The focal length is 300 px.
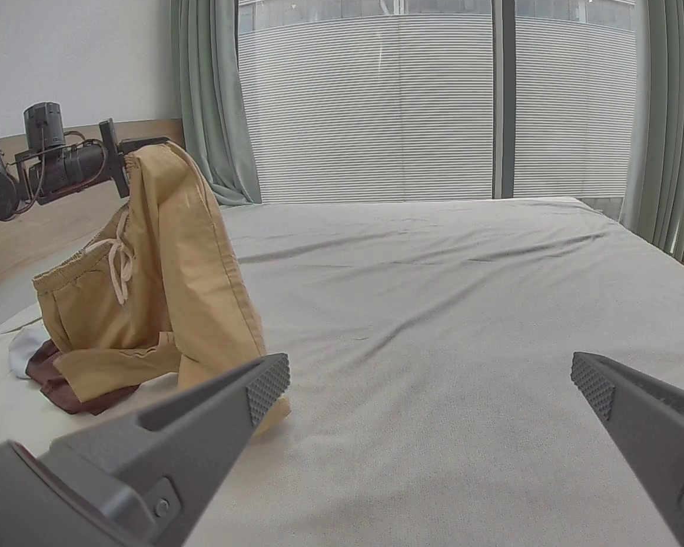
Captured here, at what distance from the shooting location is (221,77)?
4.255ft

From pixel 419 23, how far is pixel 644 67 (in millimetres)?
1170

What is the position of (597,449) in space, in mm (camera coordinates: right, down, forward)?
(290, 242, 276)

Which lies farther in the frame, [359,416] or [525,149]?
[525,149]

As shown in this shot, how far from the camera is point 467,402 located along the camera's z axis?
1.349ft

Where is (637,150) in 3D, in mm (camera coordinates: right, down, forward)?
(1412, -540, 936)

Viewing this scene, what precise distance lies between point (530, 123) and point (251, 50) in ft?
4.98

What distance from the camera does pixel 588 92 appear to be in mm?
967

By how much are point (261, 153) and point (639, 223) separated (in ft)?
6.86

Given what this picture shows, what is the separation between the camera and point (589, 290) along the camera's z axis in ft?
1.82

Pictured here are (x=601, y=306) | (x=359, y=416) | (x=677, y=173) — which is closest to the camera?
(x=359, y=416)

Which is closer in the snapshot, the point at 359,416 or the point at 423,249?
the point at 359,416

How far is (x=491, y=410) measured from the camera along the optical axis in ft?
1.27

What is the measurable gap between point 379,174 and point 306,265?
846mm

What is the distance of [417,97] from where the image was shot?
131.1 centimetres

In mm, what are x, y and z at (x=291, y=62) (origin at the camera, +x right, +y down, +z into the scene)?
(-323, -1059, 1368)

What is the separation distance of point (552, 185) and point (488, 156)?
1.218 feet

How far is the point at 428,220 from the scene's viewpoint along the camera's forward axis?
3.723 feet

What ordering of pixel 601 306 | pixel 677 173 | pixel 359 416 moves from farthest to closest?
pixel 677 173, pixel 601 306, pixel 359 416

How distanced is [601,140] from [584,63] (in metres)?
0.41

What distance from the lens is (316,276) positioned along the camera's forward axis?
0.83 metres

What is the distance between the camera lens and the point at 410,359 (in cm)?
51.4

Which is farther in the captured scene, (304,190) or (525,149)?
(304,190)
